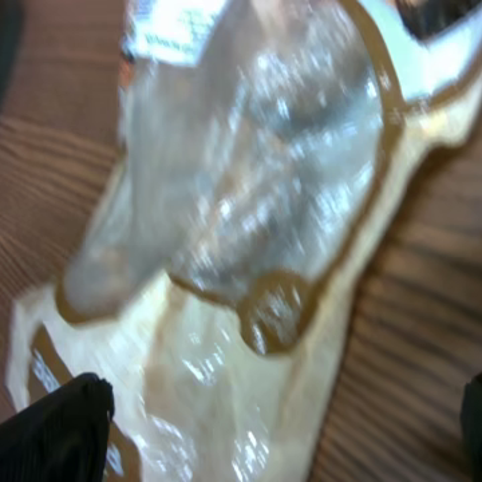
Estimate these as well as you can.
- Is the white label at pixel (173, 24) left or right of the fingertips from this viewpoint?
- left
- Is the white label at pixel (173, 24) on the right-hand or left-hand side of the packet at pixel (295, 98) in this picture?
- left
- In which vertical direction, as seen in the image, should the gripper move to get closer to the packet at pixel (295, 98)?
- up
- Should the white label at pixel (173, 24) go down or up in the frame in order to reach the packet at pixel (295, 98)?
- down
